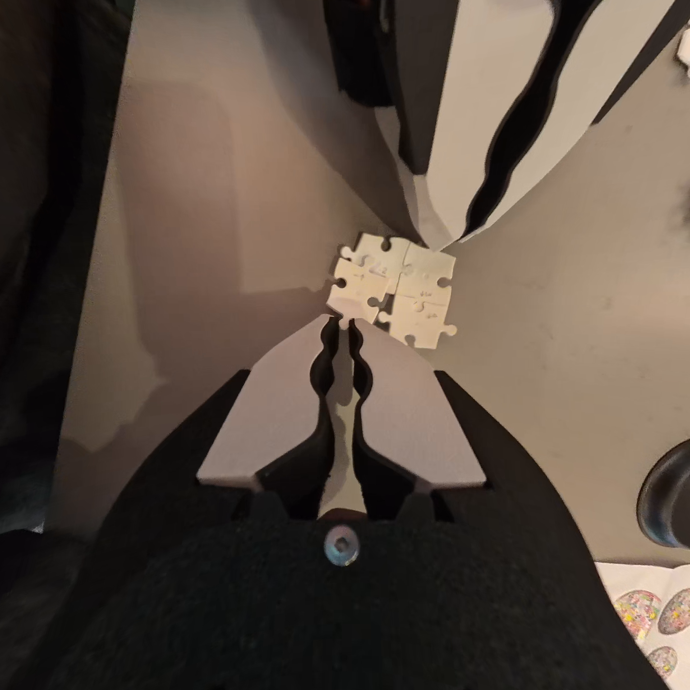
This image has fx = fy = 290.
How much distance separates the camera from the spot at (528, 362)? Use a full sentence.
The camera is separated from the spot at (528, 362) by 17.6 cm.
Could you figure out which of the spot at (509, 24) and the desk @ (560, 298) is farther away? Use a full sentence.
Of the spot at (509, 24) and the desk @ (560, 298), the one sitting further away is the desk @ (560, 298).
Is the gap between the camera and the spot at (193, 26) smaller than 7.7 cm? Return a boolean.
false
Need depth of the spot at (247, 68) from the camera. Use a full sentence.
Seen from the camera, the spot at (247, 68) lies at a depth of 13.0 cm.
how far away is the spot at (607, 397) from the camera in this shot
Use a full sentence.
The spot at (607, 397) appears at a camera distance of 18.9 cm.
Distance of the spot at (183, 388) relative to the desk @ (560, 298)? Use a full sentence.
The desk @ (560, 298) and the spot at (183, 388) sit about 21.9 cm from each other.
